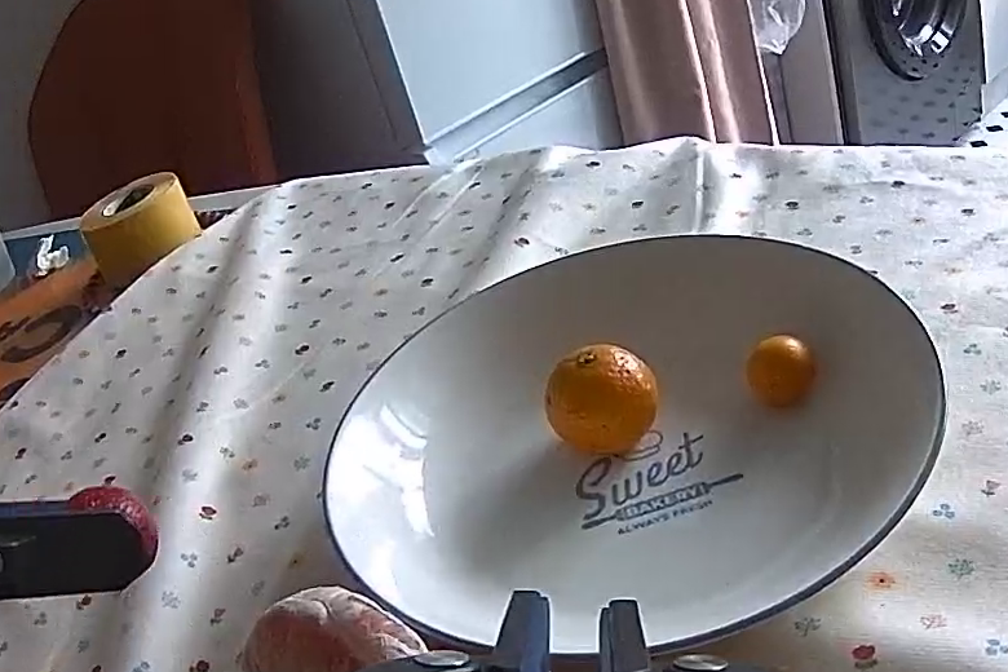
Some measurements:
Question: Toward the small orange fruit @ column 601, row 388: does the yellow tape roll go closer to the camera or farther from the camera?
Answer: closer

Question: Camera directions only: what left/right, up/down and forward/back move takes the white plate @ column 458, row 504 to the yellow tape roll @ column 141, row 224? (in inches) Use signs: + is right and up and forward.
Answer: (-10, 6, 10)

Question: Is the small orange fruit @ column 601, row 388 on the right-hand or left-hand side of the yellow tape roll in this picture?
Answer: right

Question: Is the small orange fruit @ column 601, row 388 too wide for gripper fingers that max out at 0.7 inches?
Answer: Yes

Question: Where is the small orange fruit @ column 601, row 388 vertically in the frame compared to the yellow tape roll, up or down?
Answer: down

